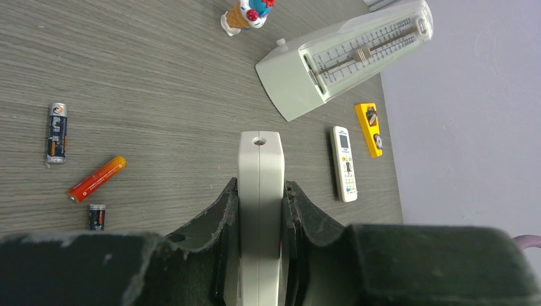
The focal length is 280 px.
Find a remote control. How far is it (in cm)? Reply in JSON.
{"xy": [342, 156], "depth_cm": 47.4}
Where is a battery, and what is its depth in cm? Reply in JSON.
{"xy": [59, 108], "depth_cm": 18.7}
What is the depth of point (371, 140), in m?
0.622
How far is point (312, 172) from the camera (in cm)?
43.2
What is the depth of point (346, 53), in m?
0.327
